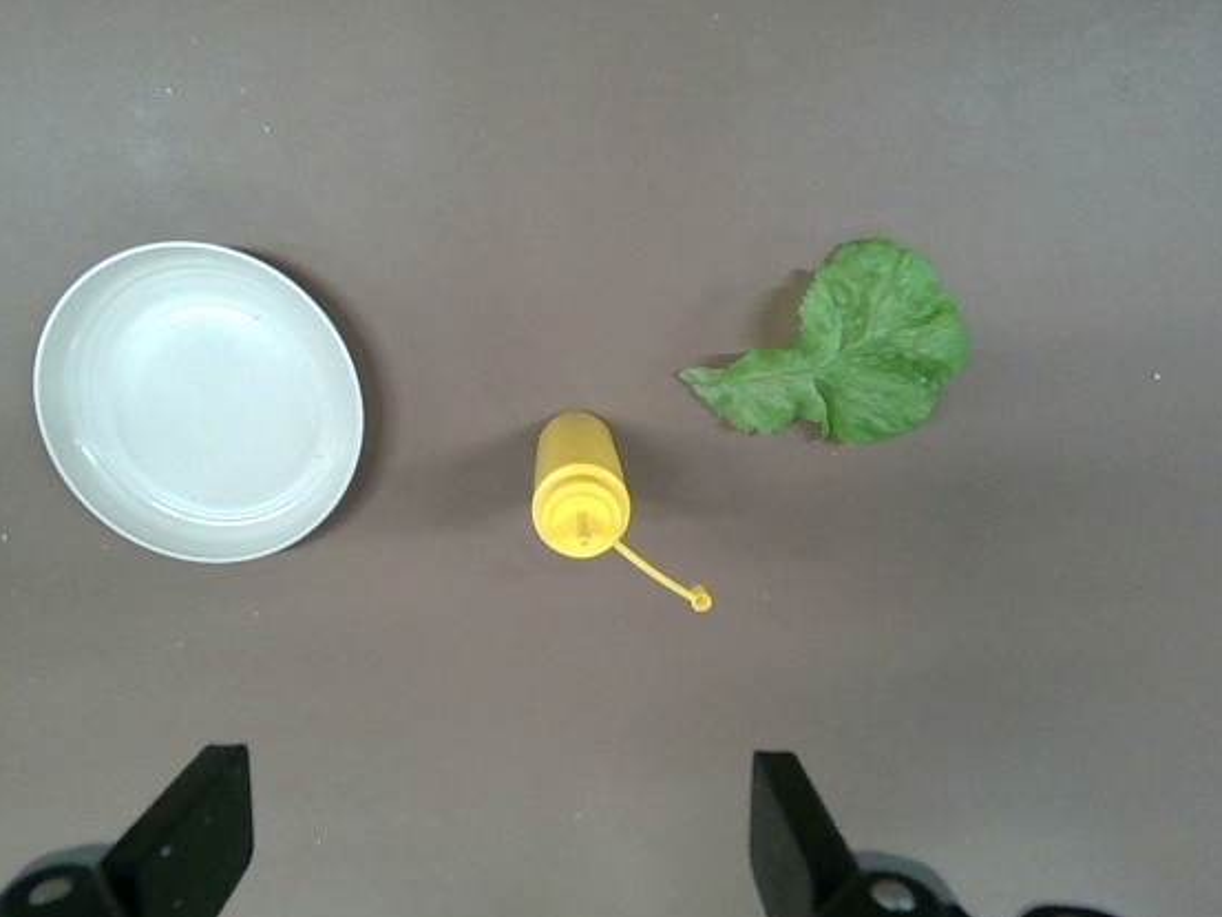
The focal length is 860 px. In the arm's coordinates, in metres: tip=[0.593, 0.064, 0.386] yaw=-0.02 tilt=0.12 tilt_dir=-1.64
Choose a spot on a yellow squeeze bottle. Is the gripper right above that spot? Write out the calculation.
Yellow squeeze bottle: pixel (582, 509)
Spot straight below the gripper: (544, 410)
Gap right in the picture ≈ 0.020 m
Gap up in the picture ≈ -0.020 m
Picture right, in the arm's axes = (cos(yaw), sin(yaw)) = (cos(-0.02), sin(-0.02)) = (1.000, -0.020)
Picture up, in the arm's axes = (-sin(yaw), cos(yaw)) = (0.020, 1.000)
Move = gap right × picture right + gap up × picture up = 0.020 × (1.000, -0.020) + (-0.020) × (0.020, 1.000) = (0.020, -0.020) m
New position = tip + move = (0.593, 0.064) + (0.020, -0.020) = (0.613, 0.044) m
Distance to move = √(0.020² + (-0.020)²) = 0.028 m
Lined up (within 0.02 m)? 0.028 ≥ 0.02, so no
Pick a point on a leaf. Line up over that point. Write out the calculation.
Leaf: pixel (880, 345)
Spot straight below the gripper: (544, 410)
Gap right in the picture ≈ 0.206 m
Gap up in the picture ≈ 0.040 m
Picture right, in the arm's axes = (cos(yaw), sin(yaw)) = (cos(-0.02), sin(-0.02)) = (1.000, -0.020)
Picture up, in the arm's axes = (-sin(yaw), cos(yaw)) = (0.020, 1.000)
Move = gap right × picture right + gap up × picture up = 0.206 × (1.000, -0.020) + 0.040 × (0.020, 1.000) = (0.207, 0.036) m
New position = tip + move = (0.593, 0.064) + (0.207, 0.036) = (0.800, 0.100) m
Distance to move = √(0.207² + 0.036²) = 0.210 m
Lined up to begin with (within 0.02 m)? 0.210 ≥ 0.02, so no
